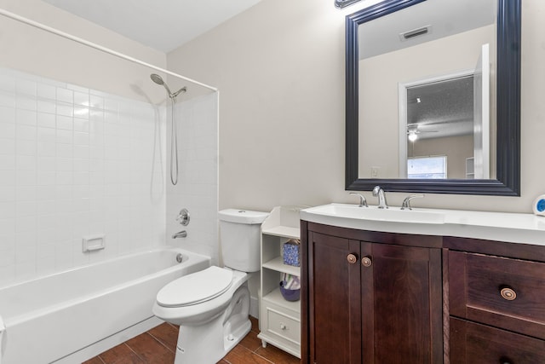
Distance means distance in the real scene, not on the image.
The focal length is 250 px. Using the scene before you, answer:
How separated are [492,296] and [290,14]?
185 centimetres

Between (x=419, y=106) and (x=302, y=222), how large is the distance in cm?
85

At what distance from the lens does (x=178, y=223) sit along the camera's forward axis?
2484 millimetres

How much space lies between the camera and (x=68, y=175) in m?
1.94

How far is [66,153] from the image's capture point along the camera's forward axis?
1.93 meters

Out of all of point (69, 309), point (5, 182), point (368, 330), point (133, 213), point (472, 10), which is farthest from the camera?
point (133, 213)

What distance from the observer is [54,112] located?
187 centimetres

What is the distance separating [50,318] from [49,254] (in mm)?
719

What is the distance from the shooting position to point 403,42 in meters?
1.34

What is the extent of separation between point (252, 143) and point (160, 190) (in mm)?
1243

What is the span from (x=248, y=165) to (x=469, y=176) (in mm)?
1366

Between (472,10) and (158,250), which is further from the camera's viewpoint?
(158,250)

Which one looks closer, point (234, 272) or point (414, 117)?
point (414, 117)

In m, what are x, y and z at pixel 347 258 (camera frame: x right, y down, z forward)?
(0.31, 0.31, 1.02)

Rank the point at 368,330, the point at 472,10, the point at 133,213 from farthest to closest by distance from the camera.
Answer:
the point at 133,213
the point at 472,10
the point at 368,330

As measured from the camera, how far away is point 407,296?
0.90 meters

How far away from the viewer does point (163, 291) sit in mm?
1416

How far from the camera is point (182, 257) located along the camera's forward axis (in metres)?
2.27

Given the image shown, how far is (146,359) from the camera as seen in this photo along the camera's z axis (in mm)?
1510

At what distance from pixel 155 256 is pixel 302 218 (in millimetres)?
1830

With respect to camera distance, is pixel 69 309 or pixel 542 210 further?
pixel 69 309

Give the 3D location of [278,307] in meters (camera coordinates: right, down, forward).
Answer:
(0.04, 0.77, 1.53)

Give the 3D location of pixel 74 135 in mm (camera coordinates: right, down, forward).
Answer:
(-1561, -363, 1970)
